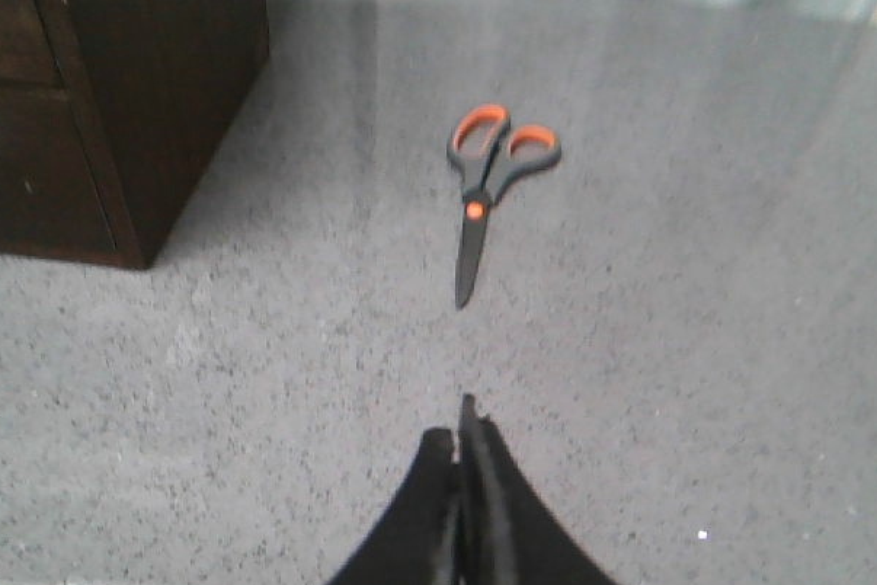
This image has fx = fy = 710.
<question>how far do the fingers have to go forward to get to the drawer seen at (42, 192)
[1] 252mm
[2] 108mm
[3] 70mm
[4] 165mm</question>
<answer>1</answer>
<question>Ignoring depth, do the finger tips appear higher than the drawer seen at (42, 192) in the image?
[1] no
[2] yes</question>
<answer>1</answer>
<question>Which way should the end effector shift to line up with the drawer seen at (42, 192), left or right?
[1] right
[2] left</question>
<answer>2</answer>
